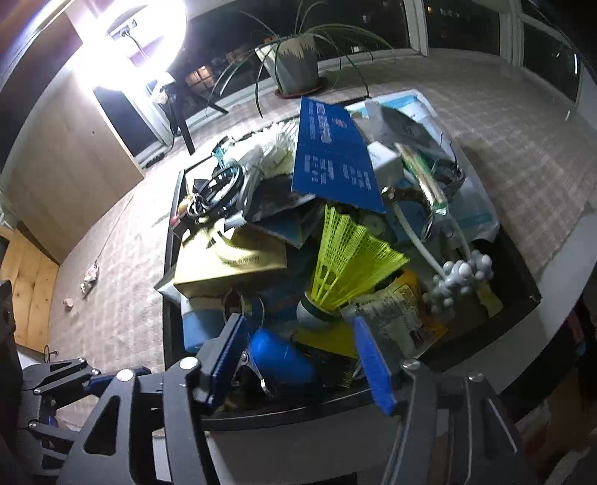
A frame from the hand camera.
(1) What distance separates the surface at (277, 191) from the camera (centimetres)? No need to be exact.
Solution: The surface at (277, 191) is at a depth of 16 cm.
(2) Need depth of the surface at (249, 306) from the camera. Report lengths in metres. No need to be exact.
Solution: The camera is separated from the surface at (249, 306) by 0.16 m.
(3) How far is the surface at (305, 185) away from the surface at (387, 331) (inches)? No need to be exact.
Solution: From the surface at (305, 185) to the surface at (387, 331) it is 4 in.
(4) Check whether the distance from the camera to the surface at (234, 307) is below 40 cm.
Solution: Yes
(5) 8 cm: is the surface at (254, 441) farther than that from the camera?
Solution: Yes
